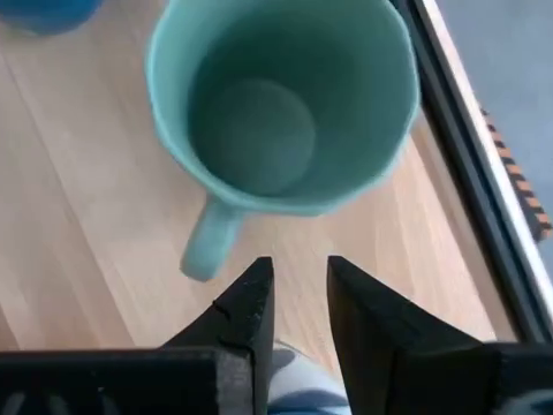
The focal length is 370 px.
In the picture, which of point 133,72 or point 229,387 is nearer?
point 229,387

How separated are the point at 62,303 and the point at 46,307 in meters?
0.010

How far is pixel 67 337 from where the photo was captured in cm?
23.5

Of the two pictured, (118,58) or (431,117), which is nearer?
(118,58)

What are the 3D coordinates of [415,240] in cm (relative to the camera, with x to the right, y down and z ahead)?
(8.3, 2.0, 22.6)

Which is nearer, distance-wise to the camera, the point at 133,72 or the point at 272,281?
the point at 272,281

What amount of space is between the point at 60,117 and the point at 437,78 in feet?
0.794

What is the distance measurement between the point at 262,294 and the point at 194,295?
5.38 inches

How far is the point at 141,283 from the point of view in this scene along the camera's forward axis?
0.201 meters

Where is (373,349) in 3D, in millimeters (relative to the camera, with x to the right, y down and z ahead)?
(18, 27, 71)

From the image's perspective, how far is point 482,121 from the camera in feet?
0.888

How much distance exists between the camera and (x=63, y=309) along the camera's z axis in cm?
23.6

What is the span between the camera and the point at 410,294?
22.4cm

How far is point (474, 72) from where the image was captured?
47.80 inches

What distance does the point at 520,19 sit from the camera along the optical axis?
1256 millimetres

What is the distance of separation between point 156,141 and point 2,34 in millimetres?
99

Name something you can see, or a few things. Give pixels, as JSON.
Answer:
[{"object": "green mug", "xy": [282, 110]}]

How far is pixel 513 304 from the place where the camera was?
26.9 cm
